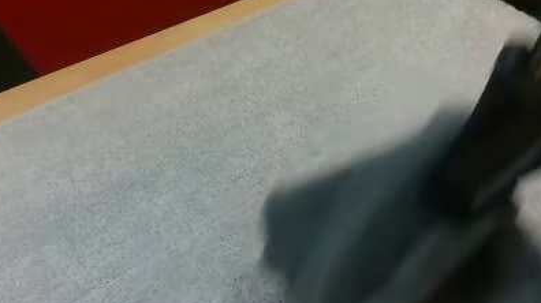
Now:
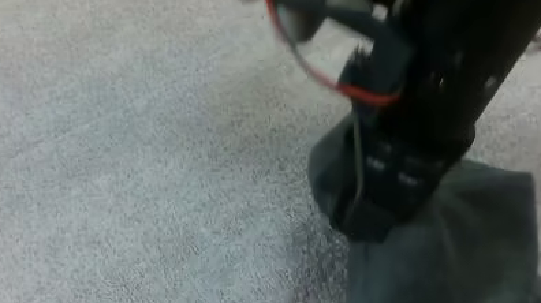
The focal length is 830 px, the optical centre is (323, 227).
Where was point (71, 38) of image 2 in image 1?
[118, 188]
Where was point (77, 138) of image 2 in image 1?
[126, 283]
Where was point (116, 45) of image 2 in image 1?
[160, 191]
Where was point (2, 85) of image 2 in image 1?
[55, 236]
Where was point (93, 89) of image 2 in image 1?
[140, 234]
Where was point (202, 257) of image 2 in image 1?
out of view
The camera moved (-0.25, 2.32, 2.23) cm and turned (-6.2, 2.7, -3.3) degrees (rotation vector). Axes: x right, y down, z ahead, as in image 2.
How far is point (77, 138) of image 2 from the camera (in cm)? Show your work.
Match in image 1: (126, 283)
Lens distortion: small
Corrected for the turn = (126, 283) rotated by (6.2, -2.7, 3.3) degrees = (84, 181)
Parallax in y = 181 - 138 = 43 px
Pixels from centre = 181 - 227 = -46 px
Depth = (focal length × move down - pixels from centre × move ahead) / parallax = (830 × 2.32 - (-46) × 2.23) / 43 = (1925.6 - (-102.58)) / 43 = 2028.18 / 43 = 47.2 cm
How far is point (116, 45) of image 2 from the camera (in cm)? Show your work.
Match in image 1: (160, 191)
Lens distortion: small
Corrected for the turn = (160, 191) rotated by (6.2, -2.7, 3.3) degrees = (122, 89)
Parallax in y = 89 - 45 = 44 px
Pixels from centre = 89 - 227 = -138 px
Depth = (focal length × move down - pixels from centre × move ahead) / parallax = (830 × 2.32 - (-138) × 2.23) / 44 = (1925.6 - (-307.74)) / 44 = 2233.34 / 44 = 50.8 cm
